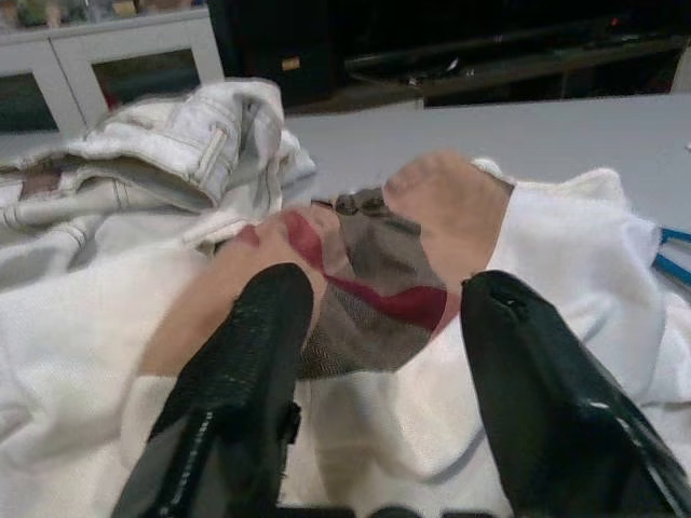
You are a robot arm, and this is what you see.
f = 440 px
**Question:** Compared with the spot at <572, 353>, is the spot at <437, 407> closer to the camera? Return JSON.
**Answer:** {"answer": false}

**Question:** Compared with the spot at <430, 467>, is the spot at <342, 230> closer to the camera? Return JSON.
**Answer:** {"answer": false}

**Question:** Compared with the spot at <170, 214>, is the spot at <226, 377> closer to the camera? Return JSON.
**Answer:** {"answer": true}

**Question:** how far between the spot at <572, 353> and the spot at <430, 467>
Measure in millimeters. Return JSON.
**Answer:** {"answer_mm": 78}

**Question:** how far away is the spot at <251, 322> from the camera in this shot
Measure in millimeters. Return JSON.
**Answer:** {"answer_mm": 76}

